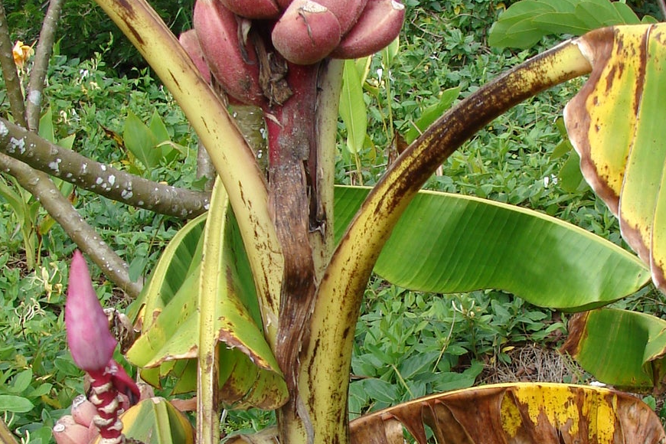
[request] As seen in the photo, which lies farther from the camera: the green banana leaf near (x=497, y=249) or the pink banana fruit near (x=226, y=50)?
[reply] Given the green banana leaf near (x=497, y=249) and the pink banana fruit near (x=226, y=50), the farther one from the lens is the green banana leaf.
